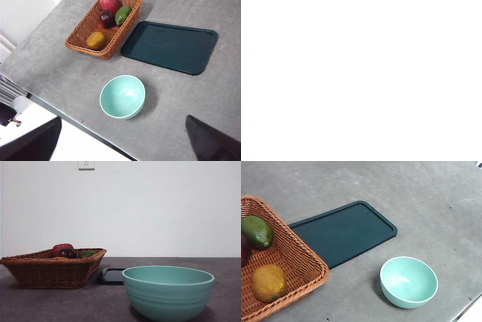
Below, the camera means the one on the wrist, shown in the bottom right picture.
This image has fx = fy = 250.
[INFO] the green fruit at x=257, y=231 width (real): 5.0 cm
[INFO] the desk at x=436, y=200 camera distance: 81.3 cm
